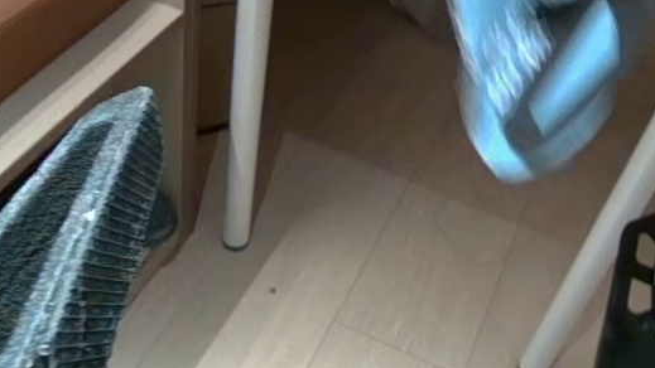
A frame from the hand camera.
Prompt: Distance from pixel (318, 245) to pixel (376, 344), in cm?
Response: 18.2 centimeters

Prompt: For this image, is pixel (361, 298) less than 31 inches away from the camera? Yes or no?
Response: No

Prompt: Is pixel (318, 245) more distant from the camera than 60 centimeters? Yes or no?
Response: Yes

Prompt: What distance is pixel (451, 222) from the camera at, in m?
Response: 1.325 meters

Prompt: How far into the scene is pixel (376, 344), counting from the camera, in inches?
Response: 45.4 inches

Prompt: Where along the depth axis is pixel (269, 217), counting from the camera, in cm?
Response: 126.7 centimeters

